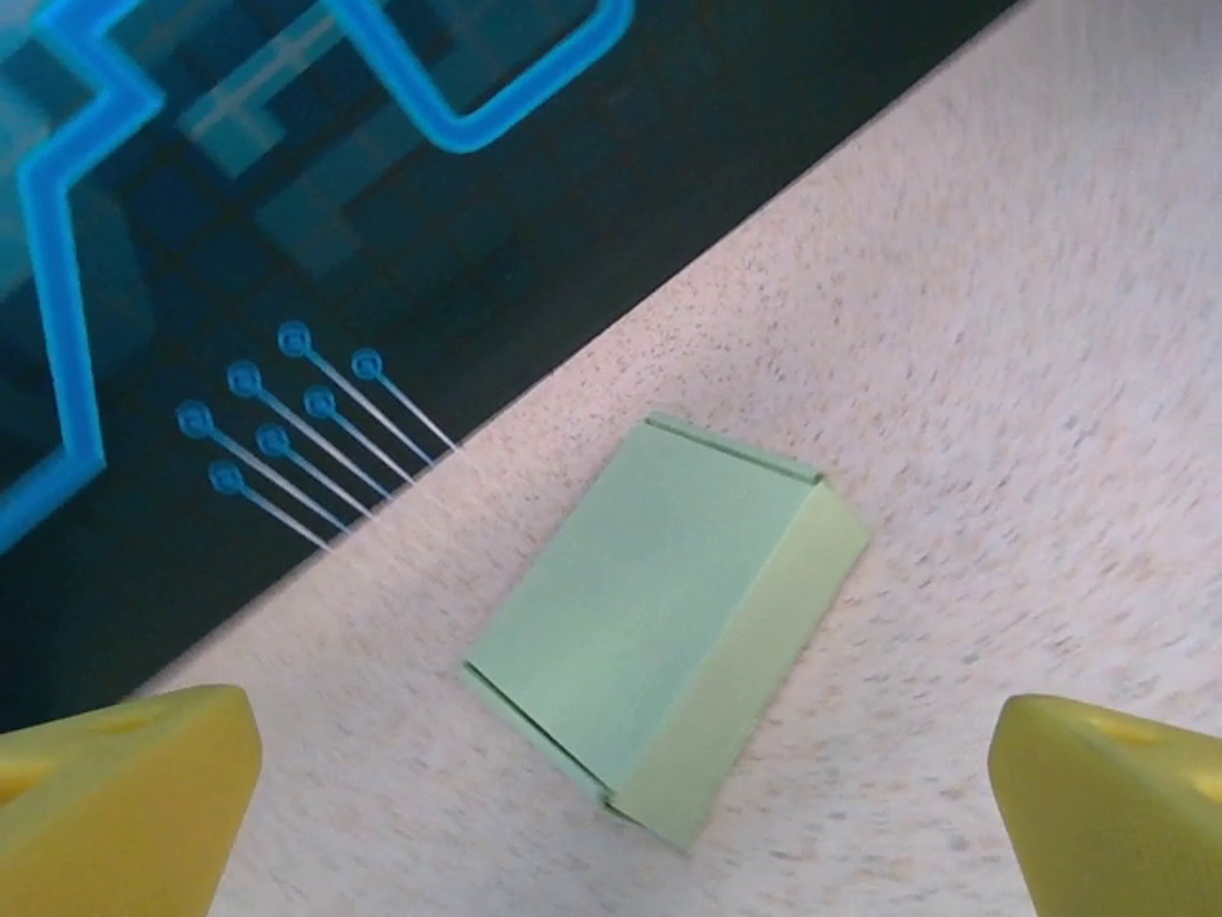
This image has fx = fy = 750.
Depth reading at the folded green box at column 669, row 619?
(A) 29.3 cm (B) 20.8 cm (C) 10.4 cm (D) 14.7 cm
(A)
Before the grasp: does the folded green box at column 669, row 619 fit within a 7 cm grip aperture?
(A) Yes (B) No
(B)
